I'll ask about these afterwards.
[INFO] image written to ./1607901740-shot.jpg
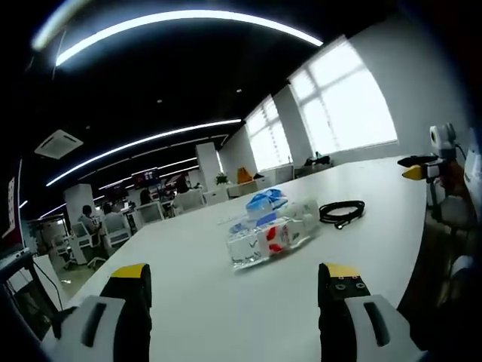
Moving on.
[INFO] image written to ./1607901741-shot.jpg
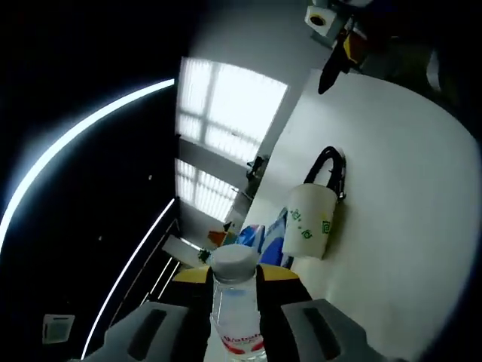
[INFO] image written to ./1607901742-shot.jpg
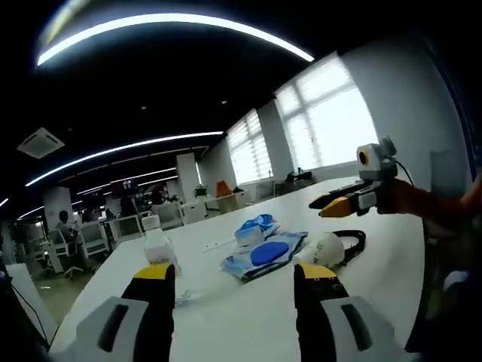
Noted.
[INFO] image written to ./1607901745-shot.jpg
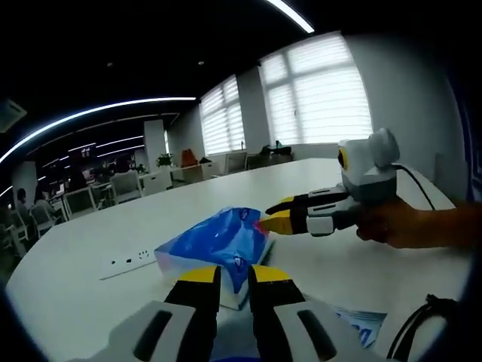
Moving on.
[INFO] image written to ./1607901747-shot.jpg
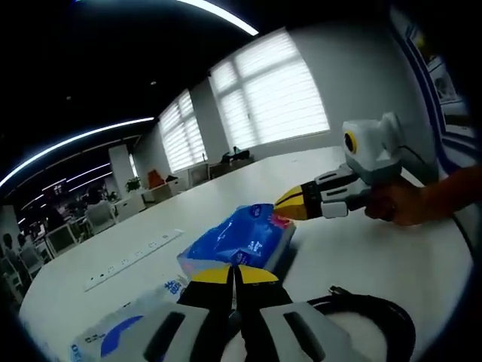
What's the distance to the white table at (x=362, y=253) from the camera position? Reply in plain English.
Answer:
From where the picture was taken, the white table at (x=362, y=253) is about 0.14 metres away.
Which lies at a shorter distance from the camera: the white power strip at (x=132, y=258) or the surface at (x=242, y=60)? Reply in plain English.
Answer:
Looking at the white power strip at (x=132, y=258) and the surface at (x=242, y=60), what sits nearer the lens is the white power strip at (x=132, y=258).
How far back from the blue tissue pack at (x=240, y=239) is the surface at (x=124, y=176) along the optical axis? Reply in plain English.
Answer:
Depth-wise, the surface at (x=124, y=176) exceeds the blue tissue pack at (x=240, y=239) by 4.39 metres.
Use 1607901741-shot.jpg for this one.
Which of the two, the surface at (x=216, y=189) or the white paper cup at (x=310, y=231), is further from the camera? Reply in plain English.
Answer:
Ranking the surface at (x=216, y=189) and the white paper cup at (x=310, y=231) by depth, the farther comes out as the surface at (x=216, y=189).
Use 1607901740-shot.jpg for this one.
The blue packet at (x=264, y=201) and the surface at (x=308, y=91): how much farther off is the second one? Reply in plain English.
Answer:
Depth-wise, the surface at (x=308, y=91) exceeds the blue packet at (x=264, y=201) by 1.85 metres.
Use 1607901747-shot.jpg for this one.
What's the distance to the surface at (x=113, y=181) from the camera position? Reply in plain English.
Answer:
Measured from the camera, the surface at (x=113, y=181) is 4.44 metres away.
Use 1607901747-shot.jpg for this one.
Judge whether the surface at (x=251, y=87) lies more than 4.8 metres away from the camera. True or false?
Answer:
False.
